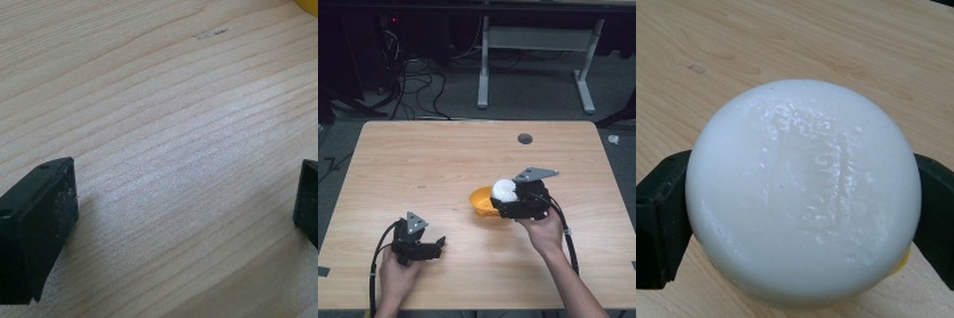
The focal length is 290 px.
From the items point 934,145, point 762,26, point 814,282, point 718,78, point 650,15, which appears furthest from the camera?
point 650,15

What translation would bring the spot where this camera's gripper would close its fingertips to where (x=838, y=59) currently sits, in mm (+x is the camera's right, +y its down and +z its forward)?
(47, -115, 205)

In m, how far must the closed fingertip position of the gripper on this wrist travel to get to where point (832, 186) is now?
0.040

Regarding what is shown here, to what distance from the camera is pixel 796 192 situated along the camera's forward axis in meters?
0.073

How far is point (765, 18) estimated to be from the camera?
1.201 ft

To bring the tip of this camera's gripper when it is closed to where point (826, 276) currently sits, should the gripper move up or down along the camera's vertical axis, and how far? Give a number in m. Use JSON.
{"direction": "down", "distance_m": 0.021}

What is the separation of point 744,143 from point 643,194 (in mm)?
28

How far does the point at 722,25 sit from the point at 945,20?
0.270 metres

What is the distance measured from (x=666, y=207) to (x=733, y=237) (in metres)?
0.018

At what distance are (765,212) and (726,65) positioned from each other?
10.97 inches

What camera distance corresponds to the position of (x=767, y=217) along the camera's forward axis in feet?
0.231

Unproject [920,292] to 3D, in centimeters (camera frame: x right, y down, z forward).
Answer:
(7.9, 8.4, 18.8)

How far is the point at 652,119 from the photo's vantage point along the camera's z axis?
0.888 feet

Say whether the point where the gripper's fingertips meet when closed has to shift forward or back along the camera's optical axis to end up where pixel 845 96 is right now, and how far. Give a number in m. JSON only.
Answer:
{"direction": "back", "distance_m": 0.025}

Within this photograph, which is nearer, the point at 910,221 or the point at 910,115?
the point at 910,221

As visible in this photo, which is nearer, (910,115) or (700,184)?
(700,184)

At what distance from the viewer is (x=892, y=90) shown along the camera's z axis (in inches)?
11.40

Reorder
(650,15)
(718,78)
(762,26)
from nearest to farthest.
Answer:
(718,78)
(762,26)
(650,15)

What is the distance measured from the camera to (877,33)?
1.122ft

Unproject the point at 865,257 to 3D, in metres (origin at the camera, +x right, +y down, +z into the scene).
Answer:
(0.017, 0.023, 0.069)

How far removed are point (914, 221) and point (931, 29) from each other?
1.110 ft

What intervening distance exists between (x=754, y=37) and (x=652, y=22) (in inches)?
5.75

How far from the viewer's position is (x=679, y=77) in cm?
30.4

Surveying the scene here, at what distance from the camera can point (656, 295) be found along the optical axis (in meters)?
0.184

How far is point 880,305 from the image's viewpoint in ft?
0.601

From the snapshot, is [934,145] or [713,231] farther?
[934,145]

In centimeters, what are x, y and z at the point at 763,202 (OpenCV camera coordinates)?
(-0.8, 1.1, 7.2)
